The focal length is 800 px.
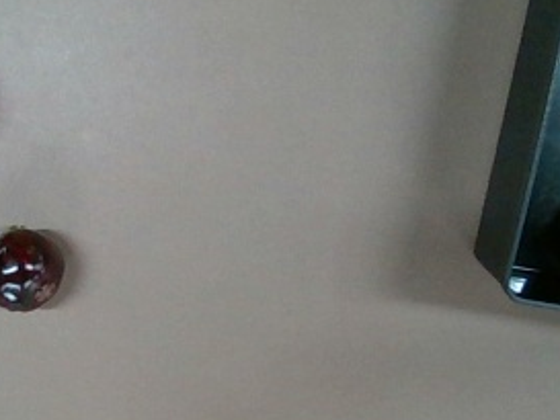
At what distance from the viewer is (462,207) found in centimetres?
61.3

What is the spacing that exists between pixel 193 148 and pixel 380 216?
149 mm

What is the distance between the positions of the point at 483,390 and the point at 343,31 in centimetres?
29.5

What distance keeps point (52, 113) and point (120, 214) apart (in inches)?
3.53

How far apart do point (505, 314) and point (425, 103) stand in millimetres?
173

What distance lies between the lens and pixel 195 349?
61.2 cm

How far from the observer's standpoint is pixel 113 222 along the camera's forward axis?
23.52 inches

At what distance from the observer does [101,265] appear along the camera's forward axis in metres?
0.600

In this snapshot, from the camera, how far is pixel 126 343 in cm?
60.8

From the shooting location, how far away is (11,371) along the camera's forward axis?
60.6 cm

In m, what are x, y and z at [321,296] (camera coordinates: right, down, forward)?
(0.030, 0.067, 0.613)

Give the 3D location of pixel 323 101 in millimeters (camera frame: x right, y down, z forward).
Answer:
(30, -79, 597)

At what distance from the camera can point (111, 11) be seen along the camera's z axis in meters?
0.581

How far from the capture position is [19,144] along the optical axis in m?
0.587

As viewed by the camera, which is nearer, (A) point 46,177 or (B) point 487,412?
(A) point 46,177

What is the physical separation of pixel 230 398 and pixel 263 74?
9.83 inches

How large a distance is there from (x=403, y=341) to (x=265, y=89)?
0.219 metres

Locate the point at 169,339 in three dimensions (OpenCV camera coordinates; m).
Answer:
(-0.087, 0.101, 0.610)

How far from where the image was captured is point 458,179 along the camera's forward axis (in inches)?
24.02
